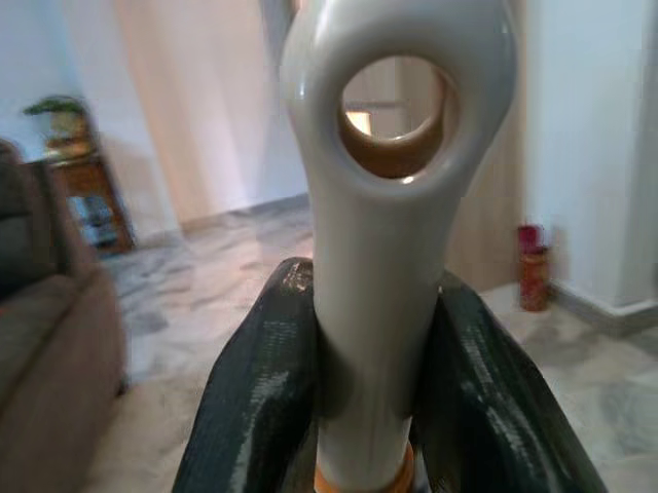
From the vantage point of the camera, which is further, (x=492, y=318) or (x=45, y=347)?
(x=45, y=347)

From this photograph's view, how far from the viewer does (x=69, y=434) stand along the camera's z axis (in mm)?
920

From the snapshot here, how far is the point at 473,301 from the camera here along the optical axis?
71mm

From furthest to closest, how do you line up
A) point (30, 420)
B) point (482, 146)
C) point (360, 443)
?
point (30, 420)
point (360, 443)
point (482, 146)

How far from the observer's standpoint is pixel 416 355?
0.071m

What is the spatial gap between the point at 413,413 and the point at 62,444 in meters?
1.087

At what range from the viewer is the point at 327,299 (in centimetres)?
6.5

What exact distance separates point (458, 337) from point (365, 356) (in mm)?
15

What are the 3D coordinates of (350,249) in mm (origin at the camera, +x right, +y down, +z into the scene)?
(3, 1, 59)

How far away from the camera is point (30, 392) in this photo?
0.851m

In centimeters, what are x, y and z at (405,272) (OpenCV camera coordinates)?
(1.1, 0.4, 6.0)

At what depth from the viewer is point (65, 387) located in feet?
3.043

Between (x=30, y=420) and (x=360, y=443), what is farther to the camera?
(x=30, y=420)

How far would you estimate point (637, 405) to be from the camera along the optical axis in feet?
3.353

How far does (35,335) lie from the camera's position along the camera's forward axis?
0.893 meters

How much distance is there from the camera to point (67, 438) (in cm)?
91.3

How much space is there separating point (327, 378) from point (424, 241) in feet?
0.102

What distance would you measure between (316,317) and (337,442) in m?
0.030

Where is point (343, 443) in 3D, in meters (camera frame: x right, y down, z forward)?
(0.002, 0.039, 0.082)

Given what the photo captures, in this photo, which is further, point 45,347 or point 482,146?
point 45,347

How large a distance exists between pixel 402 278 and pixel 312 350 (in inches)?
0.69

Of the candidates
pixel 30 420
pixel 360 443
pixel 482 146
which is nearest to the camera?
pixel 482 146
